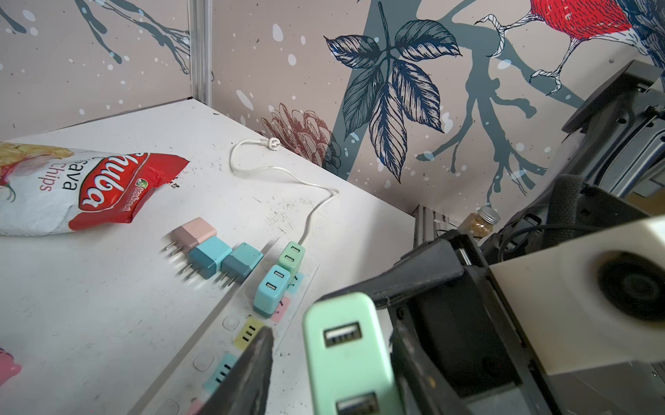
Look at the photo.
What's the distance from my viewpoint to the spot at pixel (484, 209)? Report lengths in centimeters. 52.5cm, roughly.
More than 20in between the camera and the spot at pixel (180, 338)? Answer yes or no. no
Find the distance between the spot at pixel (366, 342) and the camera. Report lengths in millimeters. 74mm from the camera.
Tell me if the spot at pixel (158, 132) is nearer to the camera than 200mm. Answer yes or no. no
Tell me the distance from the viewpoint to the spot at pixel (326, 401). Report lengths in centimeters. 6.9cm.
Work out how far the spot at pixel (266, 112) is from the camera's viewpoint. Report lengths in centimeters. About 68.5cm.
